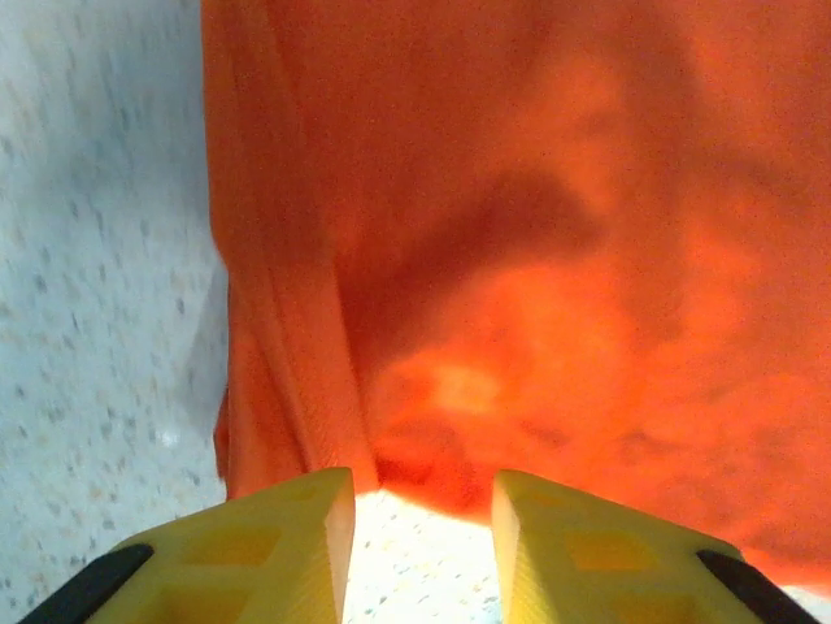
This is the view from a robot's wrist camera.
Sideways and up-down adjustment to point the claw at the shirt near (x=520, y=196) in metres?
=> right: 0.032 meters, up: 0.030 meters
What's the camera's distance to the shirt near (x=520, y=196) in metres?
=> 0.170 meters
